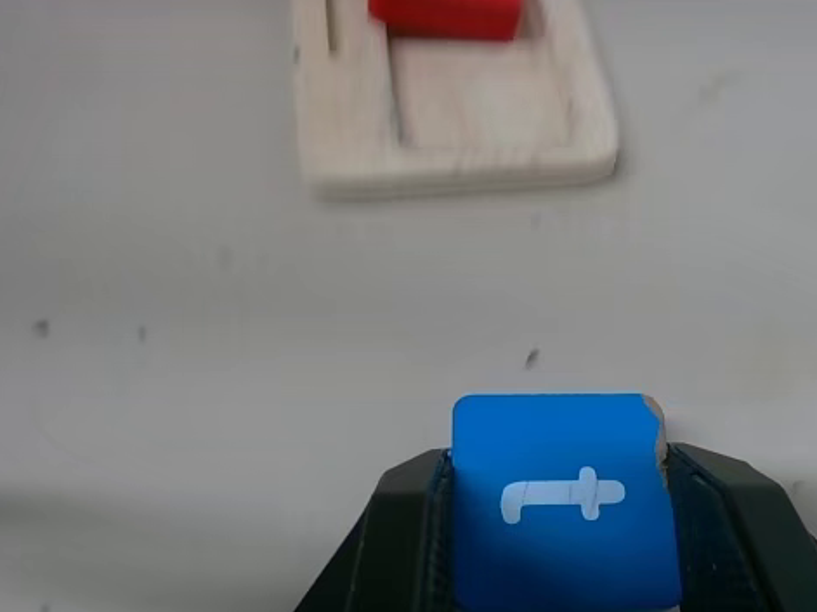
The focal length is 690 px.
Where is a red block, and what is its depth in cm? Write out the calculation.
Position in the image: (417, 7)
Edges: (370, 10), (521, 10)
Size in pixels = 521 − 370 = 151 px
Actual size ≈ 3.0 cm
Depth = focal length × actual size ÷ size in pixels = 690 × 3.0 ÷ 151 = 13.7 cm
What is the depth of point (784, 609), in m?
0.062
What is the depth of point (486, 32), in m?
0.140
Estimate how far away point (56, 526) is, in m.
0.095
